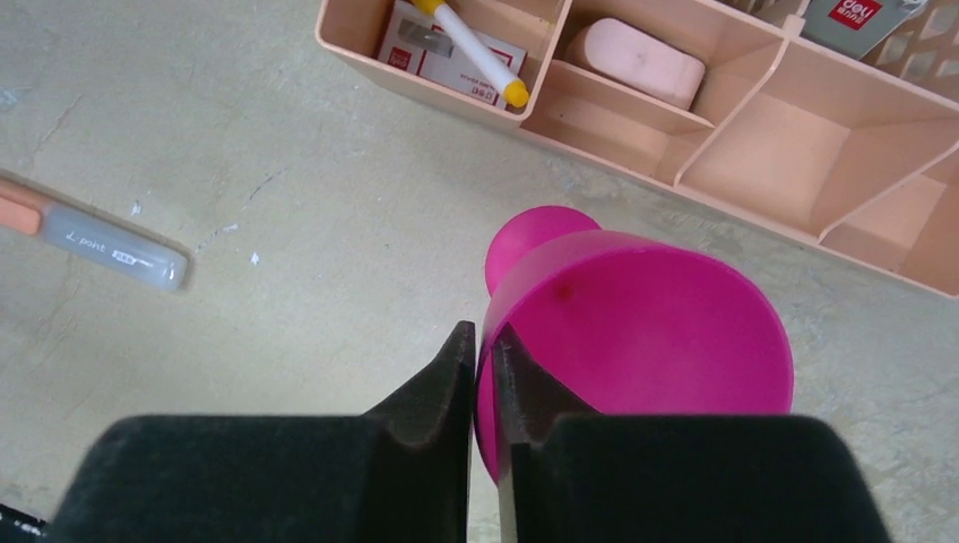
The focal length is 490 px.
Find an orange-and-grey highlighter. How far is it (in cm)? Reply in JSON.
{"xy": [34, 214], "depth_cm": 26.1}
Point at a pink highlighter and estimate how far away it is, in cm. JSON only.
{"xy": [621, 53], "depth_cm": 21.2}
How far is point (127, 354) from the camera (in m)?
0.30
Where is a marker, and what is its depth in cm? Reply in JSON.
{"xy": [510, 87], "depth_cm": 18.9}
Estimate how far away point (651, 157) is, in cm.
26.2
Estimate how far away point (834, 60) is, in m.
0.18
